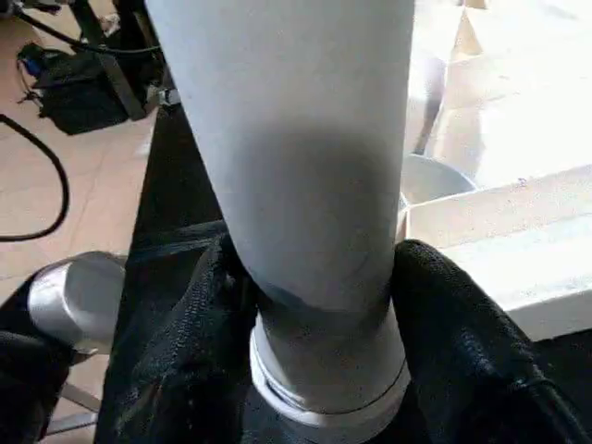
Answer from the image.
Input: Work out which of the spot at pixel x=306, y=412 and the spot at pixel x=302, y=224 is closer to the camera.
Output: The spot at pixel x=302, y=224
Input: Is the spot at pixel x=334, y=413 more remote from the camera than the spot at pixel x=294, y=174?
Output: Yep
Input: Give an estimate of the distance between the spot at pixel x=334, y=413 and the spot at pixel x=297, y=196.
Output: 0.084 m
Input: Estimate depth: the spot at pixel x=297, y=196.
Output: 0.066 m
